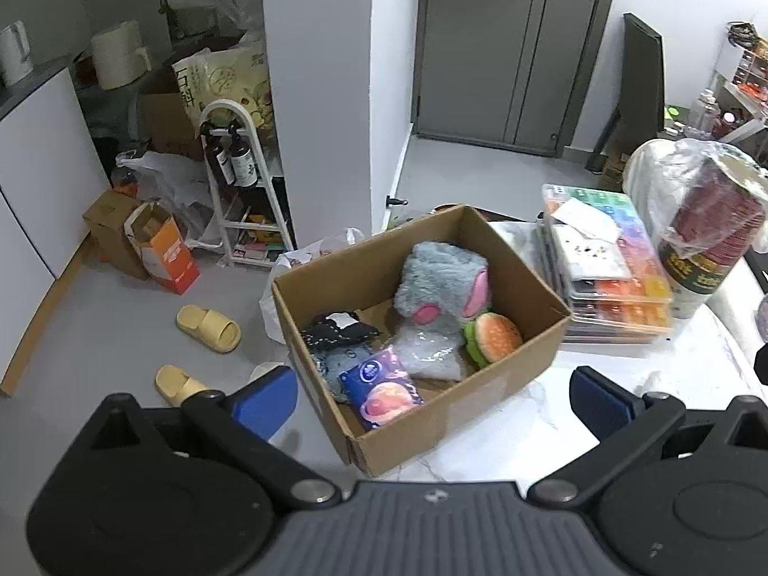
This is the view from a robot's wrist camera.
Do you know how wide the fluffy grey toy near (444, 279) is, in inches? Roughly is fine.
3 inches
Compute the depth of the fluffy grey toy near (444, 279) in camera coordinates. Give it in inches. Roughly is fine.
14 inches
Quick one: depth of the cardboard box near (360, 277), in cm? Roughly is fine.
38 centimeters
